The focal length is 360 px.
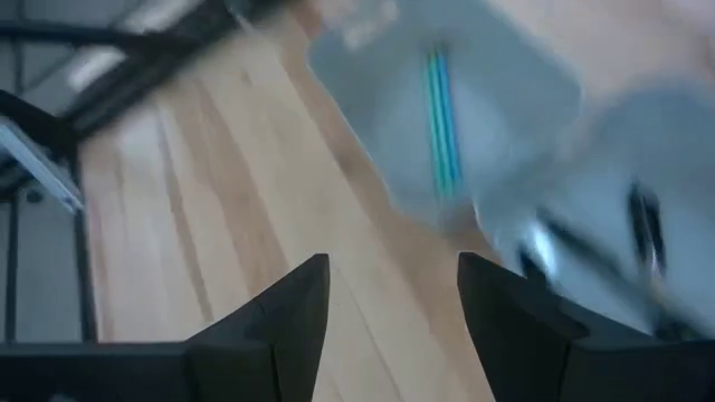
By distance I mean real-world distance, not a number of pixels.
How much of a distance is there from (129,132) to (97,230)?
14.0 cm

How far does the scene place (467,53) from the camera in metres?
0.351

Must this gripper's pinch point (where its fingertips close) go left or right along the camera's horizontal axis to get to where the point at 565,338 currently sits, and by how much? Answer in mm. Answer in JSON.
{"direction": "right", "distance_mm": 23}

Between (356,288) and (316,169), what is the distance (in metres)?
0.128

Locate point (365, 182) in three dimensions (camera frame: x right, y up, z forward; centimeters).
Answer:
(0.7, 2.0, 34.2)

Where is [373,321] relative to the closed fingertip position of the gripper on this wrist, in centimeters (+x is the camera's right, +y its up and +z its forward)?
(0.2, -7.7, 18.5)

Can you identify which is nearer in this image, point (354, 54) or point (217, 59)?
point (354, 54)

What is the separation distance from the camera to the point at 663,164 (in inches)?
9.94

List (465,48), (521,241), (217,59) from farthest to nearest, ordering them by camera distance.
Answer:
(217,59)
(465,48)
(521,241)

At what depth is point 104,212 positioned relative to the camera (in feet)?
1.486

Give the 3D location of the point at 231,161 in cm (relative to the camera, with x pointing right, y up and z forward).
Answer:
(-14.3, 4.8, 41.0)

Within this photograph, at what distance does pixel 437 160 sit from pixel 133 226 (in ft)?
1.176

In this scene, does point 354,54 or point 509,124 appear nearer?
point 509,124

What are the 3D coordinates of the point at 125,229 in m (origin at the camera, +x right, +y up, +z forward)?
(-0.277, -0.031, 0.429)

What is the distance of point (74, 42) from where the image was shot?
41.9 centimetres

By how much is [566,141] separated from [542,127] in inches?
0.95

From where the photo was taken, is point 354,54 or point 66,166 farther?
point 66,166

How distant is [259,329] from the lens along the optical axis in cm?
6.2

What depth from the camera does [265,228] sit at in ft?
1.186

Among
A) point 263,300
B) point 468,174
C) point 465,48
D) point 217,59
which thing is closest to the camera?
point 263,300

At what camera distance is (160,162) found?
0.450 metres

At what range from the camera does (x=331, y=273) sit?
0.321 meters

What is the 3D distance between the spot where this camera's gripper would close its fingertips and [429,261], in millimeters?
195

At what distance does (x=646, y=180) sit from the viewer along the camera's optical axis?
10.10 inches

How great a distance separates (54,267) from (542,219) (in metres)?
0.551

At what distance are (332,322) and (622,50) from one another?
0.335 metres

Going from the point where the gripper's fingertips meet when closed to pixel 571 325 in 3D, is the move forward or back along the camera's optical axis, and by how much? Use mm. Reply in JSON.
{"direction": "back", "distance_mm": 47}
